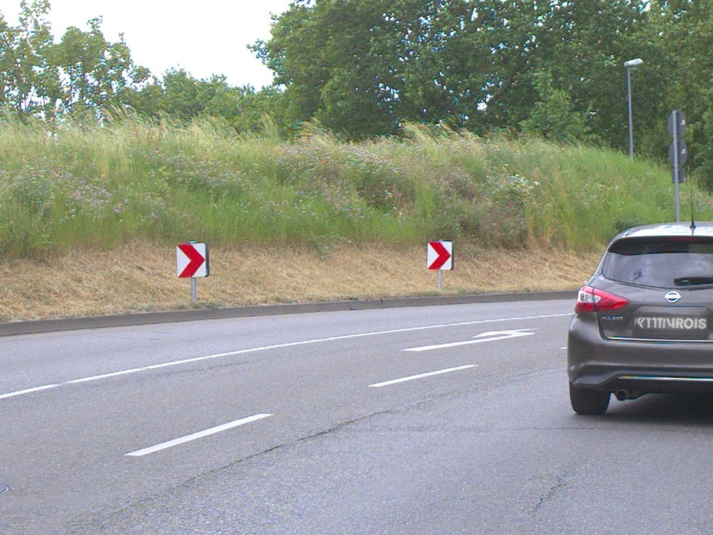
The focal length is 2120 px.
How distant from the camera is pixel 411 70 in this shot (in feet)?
232

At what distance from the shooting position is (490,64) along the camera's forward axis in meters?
70.0

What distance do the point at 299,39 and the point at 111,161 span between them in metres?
35.9

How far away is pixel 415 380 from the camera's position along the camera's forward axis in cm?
1968

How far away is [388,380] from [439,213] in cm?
2274

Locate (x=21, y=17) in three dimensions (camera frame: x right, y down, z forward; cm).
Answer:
(-977, -725, 6160)

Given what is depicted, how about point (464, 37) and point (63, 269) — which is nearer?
point (63, 269)

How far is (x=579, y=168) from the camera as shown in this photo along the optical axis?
4978 centimetres

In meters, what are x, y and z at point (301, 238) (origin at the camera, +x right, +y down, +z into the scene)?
(-0.99, -0.52, 38.27)

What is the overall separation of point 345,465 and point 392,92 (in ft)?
190

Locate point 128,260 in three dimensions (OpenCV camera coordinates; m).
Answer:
(-3.61, -0.10, 33.55)

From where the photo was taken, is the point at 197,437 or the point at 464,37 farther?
the point at 464,37

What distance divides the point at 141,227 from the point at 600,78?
40624mm

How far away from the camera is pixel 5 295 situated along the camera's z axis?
97.7 feet

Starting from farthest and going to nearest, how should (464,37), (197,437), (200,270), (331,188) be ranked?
(464,37), (331,188), (200,270), (197,437)

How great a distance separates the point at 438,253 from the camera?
1485 inches

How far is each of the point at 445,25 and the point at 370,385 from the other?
176ft

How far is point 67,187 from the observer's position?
3373 cm

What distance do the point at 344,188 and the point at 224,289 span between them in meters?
7.14

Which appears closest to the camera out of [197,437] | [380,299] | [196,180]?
[197,437]

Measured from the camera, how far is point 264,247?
37191 millimetres

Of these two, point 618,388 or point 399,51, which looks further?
point 399,51

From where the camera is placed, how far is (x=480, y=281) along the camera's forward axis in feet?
134
